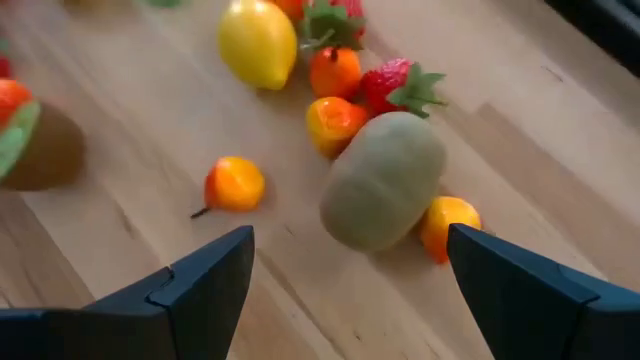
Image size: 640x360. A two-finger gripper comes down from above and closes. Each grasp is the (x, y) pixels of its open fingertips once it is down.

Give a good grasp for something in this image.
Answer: [[220, 231], [255, 144]]

